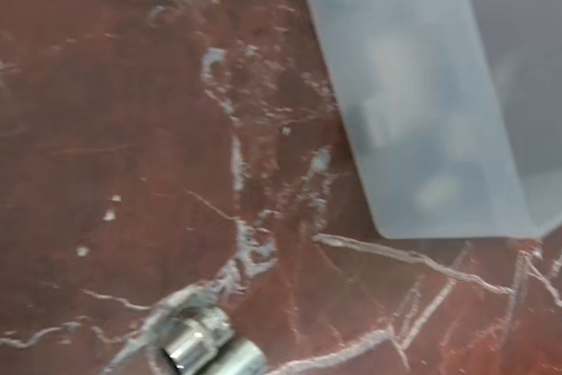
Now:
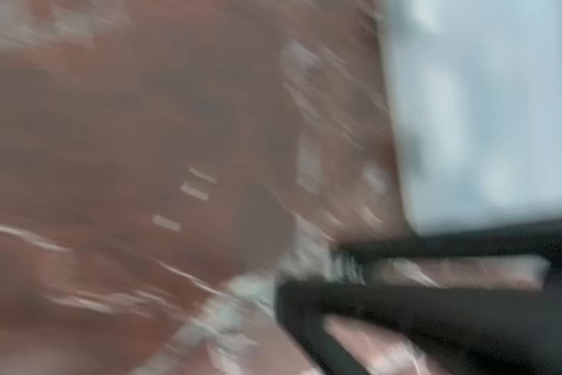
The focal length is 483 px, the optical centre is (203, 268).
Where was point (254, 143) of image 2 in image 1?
[172, 155]
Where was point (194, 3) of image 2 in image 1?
[86, 35]
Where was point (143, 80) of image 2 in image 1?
[41, 121]
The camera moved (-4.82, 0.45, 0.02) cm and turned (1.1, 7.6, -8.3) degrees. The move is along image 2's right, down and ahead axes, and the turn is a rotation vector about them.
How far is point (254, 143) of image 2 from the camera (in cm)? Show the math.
Same point in image 1: (172, 155)
Lens distortion: small, but non-square pixels can throw off triangulation
Depth ≈ 17.8 cm
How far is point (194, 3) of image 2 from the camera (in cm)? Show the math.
Same point in image 1: (86, 35)
Lens distortion: small, but non-square pixels can throw off triangulation
Depth ≈ 16.3 cm
